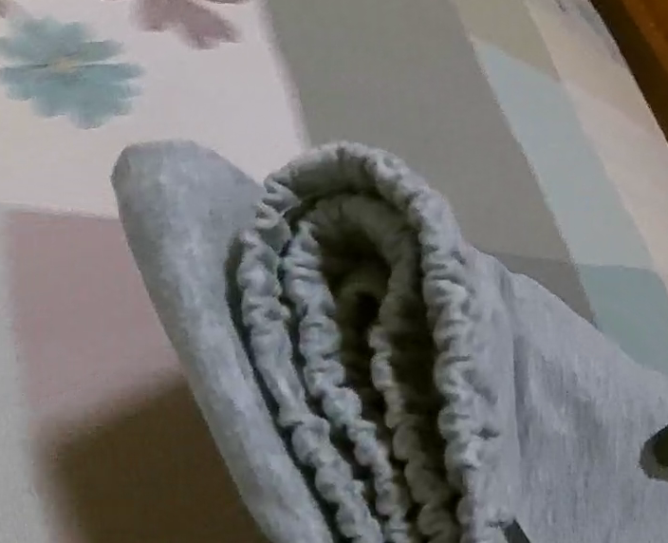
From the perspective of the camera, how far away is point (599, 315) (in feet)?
1.66

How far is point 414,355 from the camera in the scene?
0.12 m

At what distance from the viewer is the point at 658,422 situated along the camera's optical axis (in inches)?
10.46

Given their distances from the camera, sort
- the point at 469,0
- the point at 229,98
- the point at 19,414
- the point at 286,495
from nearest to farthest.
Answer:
the point at 286,495 → the point at 19,414 → the point at 229,98 → the point at 469,0

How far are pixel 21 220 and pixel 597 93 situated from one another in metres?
0.72

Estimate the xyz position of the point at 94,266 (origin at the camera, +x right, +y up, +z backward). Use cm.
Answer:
(-9.3, 0.4, -26.3)

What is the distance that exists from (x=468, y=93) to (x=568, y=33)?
0.39 metres

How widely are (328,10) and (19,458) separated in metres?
0.37

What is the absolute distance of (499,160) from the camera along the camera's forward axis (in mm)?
522

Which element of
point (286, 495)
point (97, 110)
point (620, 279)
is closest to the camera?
point (286, 495)

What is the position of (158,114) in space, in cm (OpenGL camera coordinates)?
(-8.4, 7.6, -32.6)

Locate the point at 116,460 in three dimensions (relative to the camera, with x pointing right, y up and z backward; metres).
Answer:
(-0.075, -0.062, -0.225)

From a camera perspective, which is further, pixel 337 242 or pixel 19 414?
pixel 19 414

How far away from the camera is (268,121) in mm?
374

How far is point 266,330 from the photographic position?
0.396ft

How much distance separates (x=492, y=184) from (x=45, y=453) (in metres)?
0.37

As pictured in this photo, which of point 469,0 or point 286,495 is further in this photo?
point 469,0

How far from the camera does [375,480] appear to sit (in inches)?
4.51

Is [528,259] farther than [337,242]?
Yes

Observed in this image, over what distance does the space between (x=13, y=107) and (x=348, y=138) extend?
0.657 feet

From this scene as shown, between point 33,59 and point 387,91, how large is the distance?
0.809ft

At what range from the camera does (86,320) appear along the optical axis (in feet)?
0.81

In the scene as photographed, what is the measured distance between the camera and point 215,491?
24.2 cm
